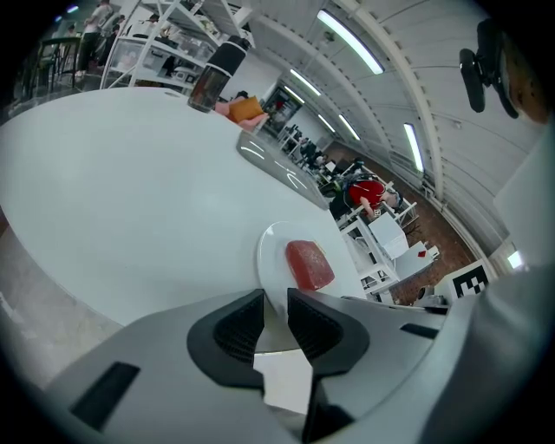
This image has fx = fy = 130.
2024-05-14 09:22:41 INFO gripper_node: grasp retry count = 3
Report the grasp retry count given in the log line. The log line gives a grasp retry count of 3.
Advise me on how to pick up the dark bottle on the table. Grip it around its body and keep it upright.
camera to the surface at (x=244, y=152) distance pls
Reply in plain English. 0.271 metres or so.
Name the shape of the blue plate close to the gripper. The plate near the gripper is white rather than blue, and it is round.
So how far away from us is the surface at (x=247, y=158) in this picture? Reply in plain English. About 0.272 metres from the camera.
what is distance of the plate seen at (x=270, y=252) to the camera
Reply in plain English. It's roughly 0.143 metres from the lens.
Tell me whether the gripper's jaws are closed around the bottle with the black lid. No, they aren't.
